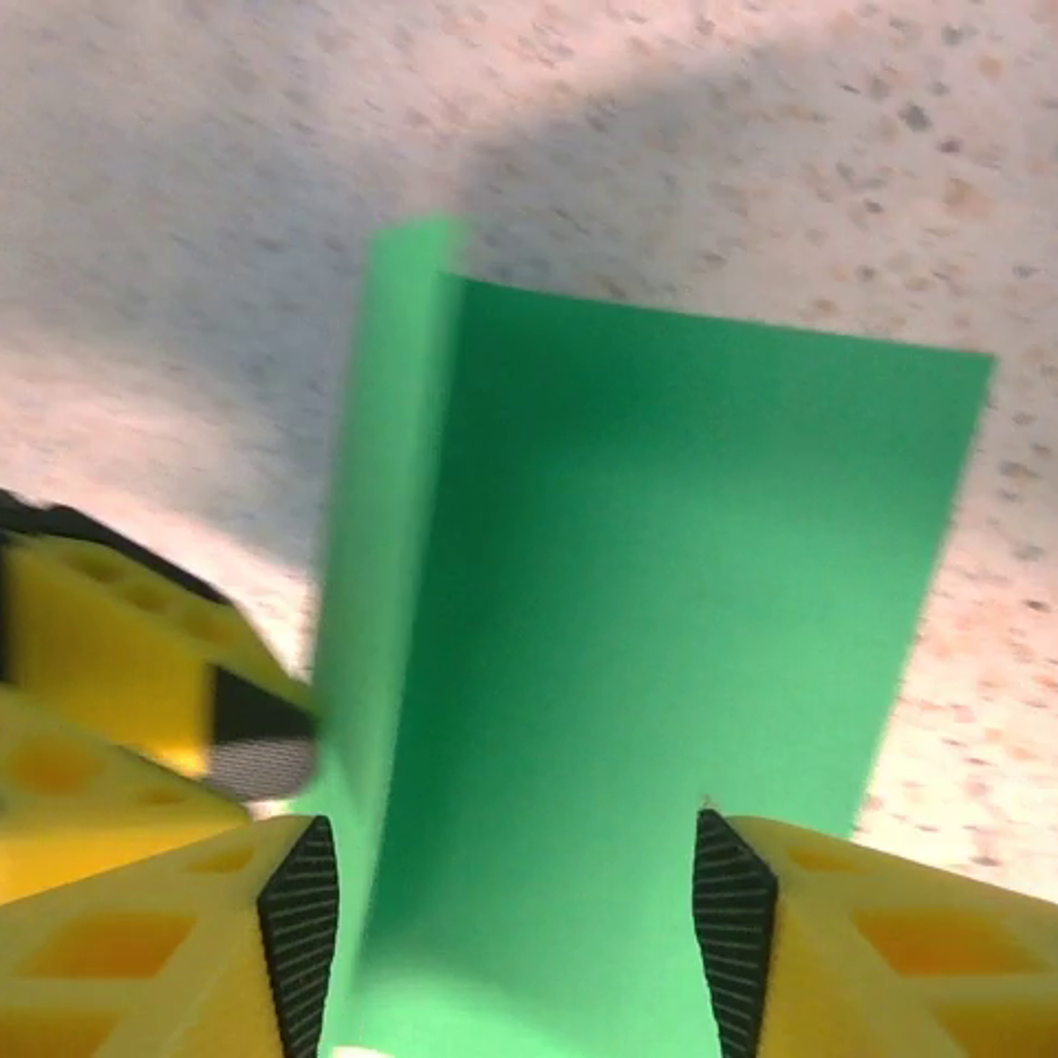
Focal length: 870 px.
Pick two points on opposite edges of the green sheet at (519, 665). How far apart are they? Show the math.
True span ≈ 10.0 cm
Opposite edges: (322, 616), (873, 755)
Span in the image = sqrt((873 - 322)^2 + (755 - 616)^2) = 568 px
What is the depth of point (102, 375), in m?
0.28
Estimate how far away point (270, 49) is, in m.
0.23
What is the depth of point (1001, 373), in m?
0.14
